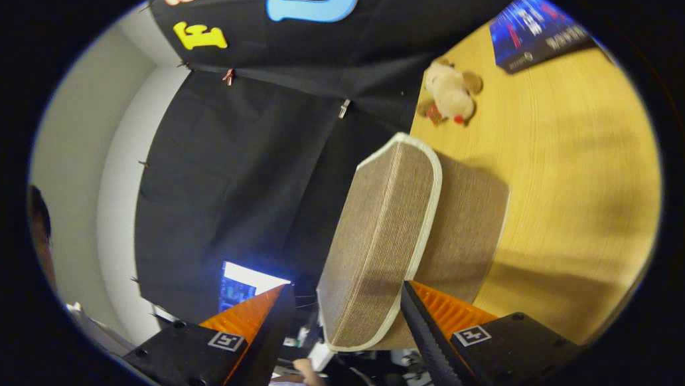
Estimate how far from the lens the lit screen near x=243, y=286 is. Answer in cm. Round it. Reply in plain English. Seen from the camera, the lit screen near x=243, y=286 lies at a depth of 88 cm.
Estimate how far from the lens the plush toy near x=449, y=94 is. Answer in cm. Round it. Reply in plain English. Seen from the camera, the plush toy near x=449, y=94 lies at a depth of 36 cm.
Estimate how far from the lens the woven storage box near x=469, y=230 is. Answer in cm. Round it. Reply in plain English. Seen from the camera, the woven storage box near x=469, y=230 lies at a depth of 22 cm.
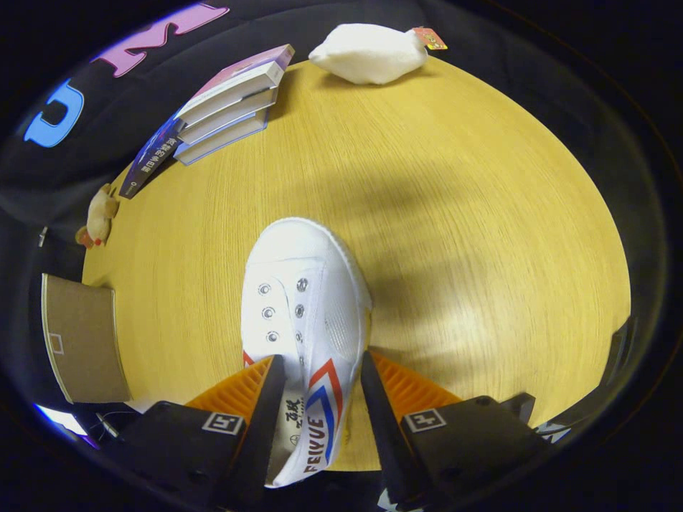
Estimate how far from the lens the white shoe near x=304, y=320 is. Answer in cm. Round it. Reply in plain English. Seen from the camera, the white shoe near x=304, y=320 lies at a depth of 14 cm.
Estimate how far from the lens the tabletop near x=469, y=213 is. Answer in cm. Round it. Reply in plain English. Seen from the camera, the tabletop near x=469, y=213 lies at a depth of 17 cm.
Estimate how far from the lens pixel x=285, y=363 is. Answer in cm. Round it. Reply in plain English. Seen from the camera, pixel x=285, y=363 lies at a depth of 14 cm.
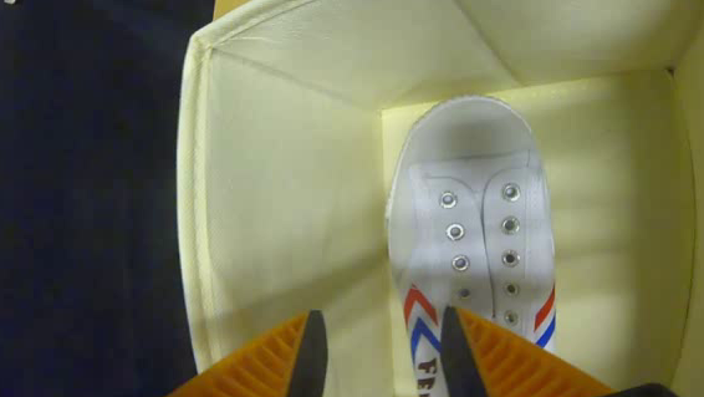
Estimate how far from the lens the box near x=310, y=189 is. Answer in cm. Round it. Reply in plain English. Seen from the camera, the box near x=310, y=189 lies at a depth of 19 cm.
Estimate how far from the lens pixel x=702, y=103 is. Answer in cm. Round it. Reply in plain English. Seen from the camera, pixel x=702, y=103 lies at a depth of 13 cm.
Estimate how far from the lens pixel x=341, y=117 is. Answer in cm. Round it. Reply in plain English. Seen from the camera, pixel x=341, y=117 lies at a depth of 22 cm.
